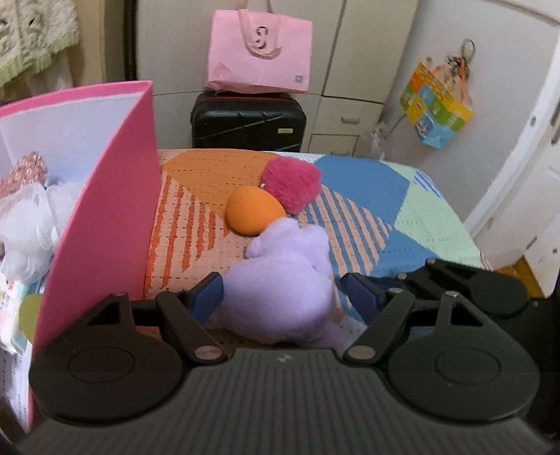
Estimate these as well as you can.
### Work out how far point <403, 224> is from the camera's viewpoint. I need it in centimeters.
27.4 cm

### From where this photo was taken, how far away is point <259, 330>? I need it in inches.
5.7 in

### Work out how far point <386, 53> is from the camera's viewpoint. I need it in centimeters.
89.1 cm

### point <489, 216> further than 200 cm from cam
no

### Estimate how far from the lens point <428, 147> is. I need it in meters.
0.888 m

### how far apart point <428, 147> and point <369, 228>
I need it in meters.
0.844 m

